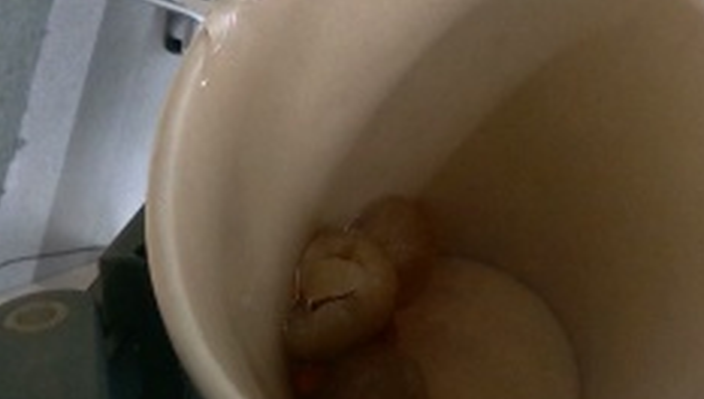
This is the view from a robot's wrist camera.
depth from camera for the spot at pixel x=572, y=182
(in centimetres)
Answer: Looks like 11.7 centimetres.
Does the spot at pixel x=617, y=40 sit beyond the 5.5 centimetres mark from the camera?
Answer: yes
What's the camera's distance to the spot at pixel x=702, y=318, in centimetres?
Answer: Depth: 8.3 centimetres.
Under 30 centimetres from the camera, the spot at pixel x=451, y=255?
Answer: yes
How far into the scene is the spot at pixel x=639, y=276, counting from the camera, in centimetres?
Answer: Somewhere near 10.3 centimetres.
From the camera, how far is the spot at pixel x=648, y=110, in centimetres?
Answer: I'd say 9.0 centimetres.
